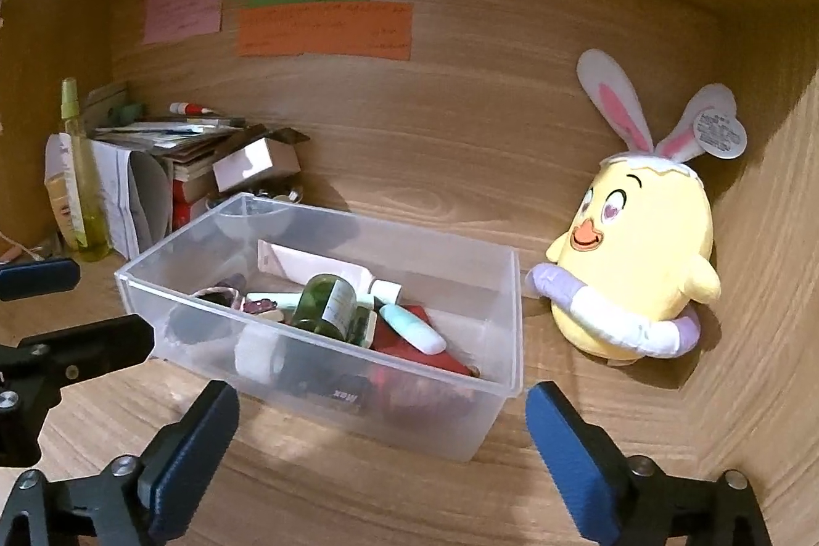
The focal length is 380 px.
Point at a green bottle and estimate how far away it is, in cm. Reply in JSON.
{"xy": [326, 307], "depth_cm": 25.7}
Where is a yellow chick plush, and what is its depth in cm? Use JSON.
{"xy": [621, 282], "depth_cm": 23.2}
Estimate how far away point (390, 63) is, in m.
0.344
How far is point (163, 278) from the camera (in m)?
0.253
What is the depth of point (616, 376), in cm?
27.8
